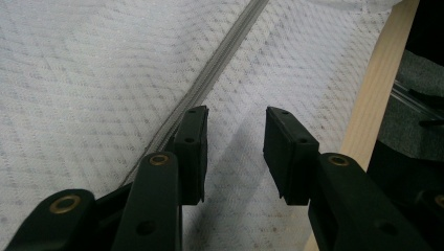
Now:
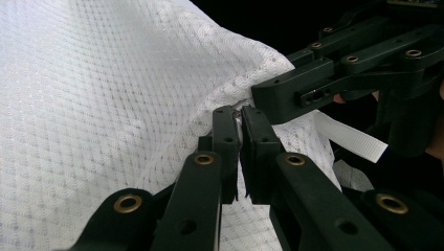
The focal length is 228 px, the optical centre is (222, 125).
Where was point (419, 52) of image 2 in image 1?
out of view
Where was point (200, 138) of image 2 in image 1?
on the gripper
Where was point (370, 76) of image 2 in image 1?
out of view
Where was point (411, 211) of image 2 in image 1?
on the gripper
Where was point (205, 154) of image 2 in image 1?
on the gripper
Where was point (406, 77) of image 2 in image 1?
out of view
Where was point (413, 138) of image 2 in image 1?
out of view
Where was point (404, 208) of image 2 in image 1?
on the gripper
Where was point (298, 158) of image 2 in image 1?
on the gripper
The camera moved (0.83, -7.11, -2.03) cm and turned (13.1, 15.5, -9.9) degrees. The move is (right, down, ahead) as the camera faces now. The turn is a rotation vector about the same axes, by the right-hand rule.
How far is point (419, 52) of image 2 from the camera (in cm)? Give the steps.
In image 1: out of view, so can't triangulate
Estimated depth ≈ 11.7 cm
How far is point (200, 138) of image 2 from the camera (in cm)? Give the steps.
In image 1: it moves with the camera, so can't triangulate
Estimated depth ≈ 9.4 cm
